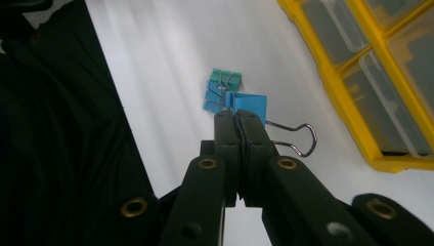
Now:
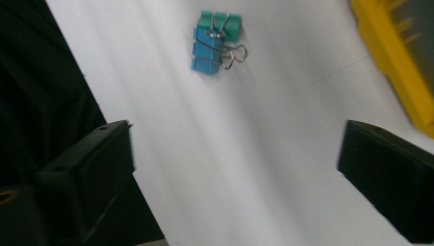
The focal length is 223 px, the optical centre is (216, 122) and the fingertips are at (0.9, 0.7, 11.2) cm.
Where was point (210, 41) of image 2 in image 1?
[218, 91]
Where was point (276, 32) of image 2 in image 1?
[266, 86]
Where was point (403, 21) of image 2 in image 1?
[352, 86]
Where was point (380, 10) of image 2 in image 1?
[336, 78]
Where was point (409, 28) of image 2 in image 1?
[356, 91]
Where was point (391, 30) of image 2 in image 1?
[344, 91]
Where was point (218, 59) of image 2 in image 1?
[223, 104]
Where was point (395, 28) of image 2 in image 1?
[347, 91]
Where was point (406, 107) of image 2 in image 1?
[359, 146]
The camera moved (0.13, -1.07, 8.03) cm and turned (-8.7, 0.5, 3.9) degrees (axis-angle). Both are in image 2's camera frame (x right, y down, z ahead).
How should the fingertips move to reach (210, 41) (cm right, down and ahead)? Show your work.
Same point in image 1: (218, 91)
Lens distortion: small
With the camera's turn undone = (218, 91) rotated by (8.7, -0.5, -3.9) degrees = (213, 55)
Disparity in y = 55 - 41 = 14 px
Pixels from centre = 55 - 122 = -67 px
Depth = (focal length × move down - pixels from centre × move ahead) / disparity = (223 × (-1.07) - (-67) × 8.03) / 14 = (-238.61 - (-538.01)) / 14 = 299.4 / 14 = 21.4 cm
Right of the camera = (x - centre x) × depth / focal length = (210 - 216) × 21.4 / 223 = -0.6 cm
Down from the camera = (y - centre y) × depth / focal length = (41 - 122) × 21.4 / 223 = -7.8 cm
Offset = (right, down, depth) - fingertips = (-0.6, -7.8, 21.4) - (0.9, 0.7, 11.2) = (-1.5, -8.5, 10.2) cm
Between the fingers? no
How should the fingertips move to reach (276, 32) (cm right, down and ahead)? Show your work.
Same point in image 1: (266, 86)
Lens distortion: small
With the camera's turn undone = (266, 86) rotated by (8.7, -0.5, -3.9) degrees = (262, 47)
Disparity in y = 47 - 32 = 15 px
Pixels from centre = 47 - 122 = -75 px
Depth = (focal length × move down - pixels from centre × move ahead) / disparity = (223 × (-1.07) - (-75) × 8.03) / 15 = (-238.61 - (-602.25)) / 15 = 363.64 / 15 = 24.2 cm
Right of the camera ≈ 6.6 cm
Down from the camera ≈ -9.9 cm
Offset = (right, down, depth) - fingertips = (6.6, -9.9, 24.2) - (0.9, 0.7, 11.2) = (5.7, -10.6, 13.0) cm
Between the fingers? no
